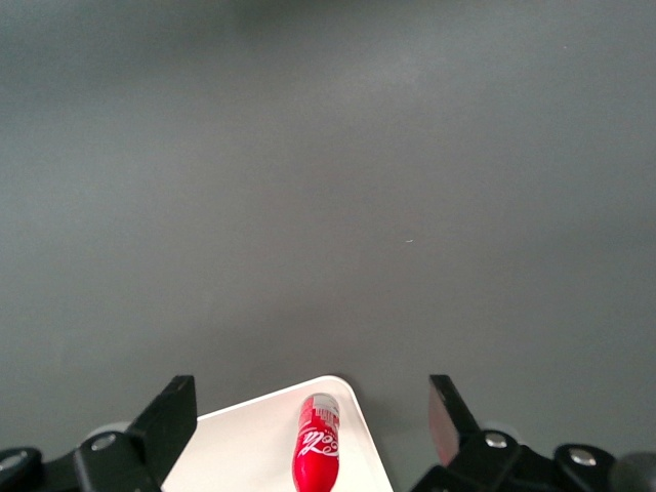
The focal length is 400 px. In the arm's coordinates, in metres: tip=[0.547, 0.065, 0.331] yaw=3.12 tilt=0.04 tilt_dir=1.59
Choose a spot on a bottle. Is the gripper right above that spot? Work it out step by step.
Bottle: at (315, 465)
Going straight down, the gripper lands at: (325, 243)
Error right in the picture ≈ -0.013 m
Error up in the picture ≈ -0.215 m
Picture right, in the arm's axes = (cos(yaw), sin(yaw)) = (cos(3.12), sin(3.12)) = (-1.000, 0.022)
Picture up, in the arm's axes = (-sin(yaw), cos(yaw)) = (-0.022, -1.000)
Move = error right × picture right + error up × picture up = -0.013 × (-1.000, 0.022) + (-0.215) × (-0.022, -1.000) = (0.018, 0.215) m
New position = tip + move = (0.547, 0.065) + (0.018, 0.215) = (0.565, 0.280) m
Distance to move = √(0.018² + 0.215²) = 0.216 m
Lined up (within 0.02 m)? 0.216 ≥ 0.02, so no
